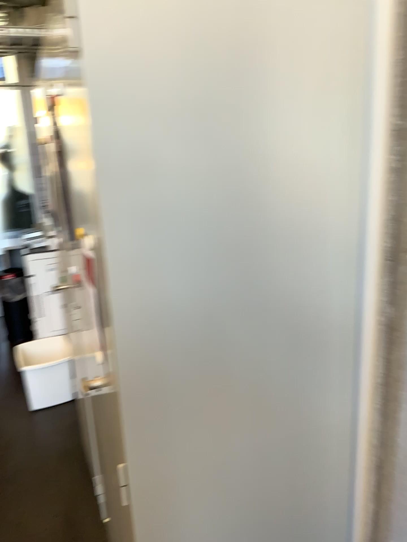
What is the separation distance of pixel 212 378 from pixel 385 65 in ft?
2.05

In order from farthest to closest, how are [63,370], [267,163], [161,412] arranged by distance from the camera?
[63,370]
[161,412]
[267,163]

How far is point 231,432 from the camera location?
89 cm

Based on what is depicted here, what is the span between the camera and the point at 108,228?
28.0 inches

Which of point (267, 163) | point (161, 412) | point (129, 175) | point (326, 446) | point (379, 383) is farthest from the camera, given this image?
point (326, 446)

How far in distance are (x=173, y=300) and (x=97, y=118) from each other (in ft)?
1.05

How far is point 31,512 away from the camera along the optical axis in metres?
2.03

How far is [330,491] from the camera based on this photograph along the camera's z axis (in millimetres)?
1036

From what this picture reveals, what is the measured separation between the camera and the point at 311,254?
869 millimetres

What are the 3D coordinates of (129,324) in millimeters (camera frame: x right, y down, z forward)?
(-123, 99, 761)

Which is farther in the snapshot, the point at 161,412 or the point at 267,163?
the point at 161,412

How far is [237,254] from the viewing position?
80 cm

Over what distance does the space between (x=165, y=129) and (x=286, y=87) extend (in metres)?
0.22

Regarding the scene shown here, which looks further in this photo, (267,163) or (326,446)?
(326,446)

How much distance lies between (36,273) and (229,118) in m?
2.63

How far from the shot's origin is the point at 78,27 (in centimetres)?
64

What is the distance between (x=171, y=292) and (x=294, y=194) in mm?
283

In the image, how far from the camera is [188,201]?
749mm

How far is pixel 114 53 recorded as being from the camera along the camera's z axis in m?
0.66

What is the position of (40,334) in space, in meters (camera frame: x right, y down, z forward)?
(-1.14, 0.49, 3.18)

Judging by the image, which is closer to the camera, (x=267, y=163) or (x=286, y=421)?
(x=267, y=163)

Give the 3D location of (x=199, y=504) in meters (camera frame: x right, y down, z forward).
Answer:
(-0.01, 0.48, 0.90)

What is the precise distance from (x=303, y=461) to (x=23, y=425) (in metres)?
2.20
